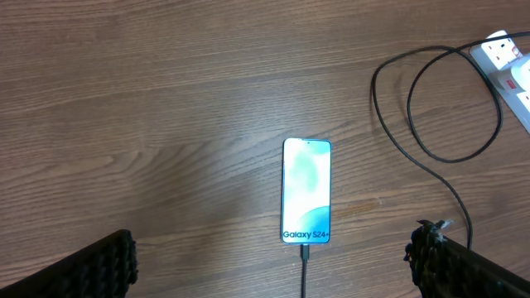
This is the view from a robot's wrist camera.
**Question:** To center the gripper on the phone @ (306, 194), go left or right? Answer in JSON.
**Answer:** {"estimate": "right"}

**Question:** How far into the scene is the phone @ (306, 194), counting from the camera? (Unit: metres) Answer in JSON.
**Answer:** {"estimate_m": 0.411}

